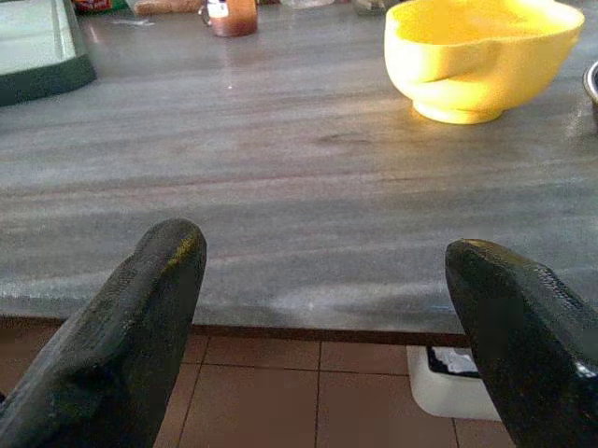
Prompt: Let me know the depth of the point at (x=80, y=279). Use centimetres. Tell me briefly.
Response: It's 15 cm away.

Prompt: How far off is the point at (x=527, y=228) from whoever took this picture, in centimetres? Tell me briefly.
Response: It's about 16 cm away.

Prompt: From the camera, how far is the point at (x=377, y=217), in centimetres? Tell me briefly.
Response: Depth: 17 cm.

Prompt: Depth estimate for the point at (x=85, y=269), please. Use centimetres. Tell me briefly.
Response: About 15 cm.

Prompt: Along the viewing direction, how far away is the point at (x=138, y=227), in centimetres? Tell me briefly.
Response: 17 cm.

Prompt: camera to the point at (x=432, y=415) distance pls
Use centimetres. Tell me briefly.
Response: 77 cm, roughly.

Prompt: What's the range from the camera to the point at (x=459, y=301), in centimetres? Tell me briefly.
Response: Looks like 9 cm.

